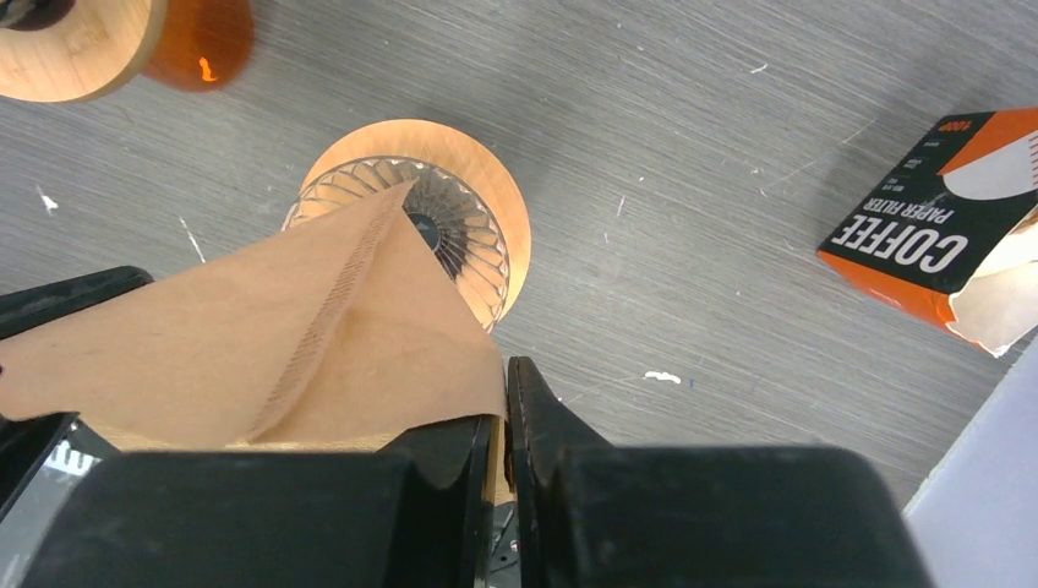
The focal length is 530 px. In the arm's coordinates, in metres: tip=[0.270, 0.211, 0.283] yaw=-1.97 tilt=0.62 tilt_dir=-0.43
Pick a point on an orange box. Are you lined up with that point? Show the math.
Orange box: pixel (919, 251)
Going straight down, the gripper lands at: (499, 237)
Gap right in the picture ~ 0.264 m
Gap up in the picture ~ 0.002 m
Picture right, in the arm's axes = (cos(yaw), sin(yaw)) = (cos(-1.97), sin(-1.97)) = (-0.389, -0.921)
Picture up, in the arm's axes = (-sin(yaw), cos(yaw)) = (0.921, -0.389)
Move = gap right * picture right + gap up * picture up = 0.264 * (-0.389, -0.921) + 0.002 * (0.921, -0.389) = (-0.101, -0.244) m
Goal = tip + move = (0.270, 0.211) + (-0.101, -0.244) = (0.169, -0.033) m
Distance to move = sqrt((-0.101)**2 + (-0.244)**2) = 0.264 m
Lined up (within 0.02 m)? 0.264 >= 0.02, so no
